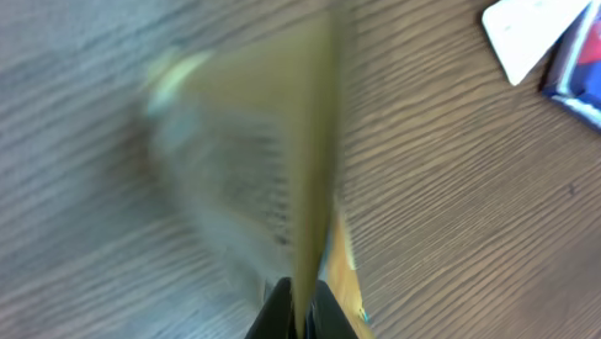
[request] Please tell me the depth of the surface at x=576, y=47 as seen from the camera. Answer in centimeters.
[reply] 34.1
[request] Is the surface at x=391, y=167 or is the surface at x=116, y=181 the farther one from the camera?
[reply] surface at x=391, y=167
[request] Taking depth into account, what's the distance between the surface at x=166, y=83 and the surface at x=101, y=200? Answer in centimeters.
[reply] 8.4
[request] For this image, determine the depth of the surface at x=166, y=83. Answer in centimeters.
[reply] 25.0
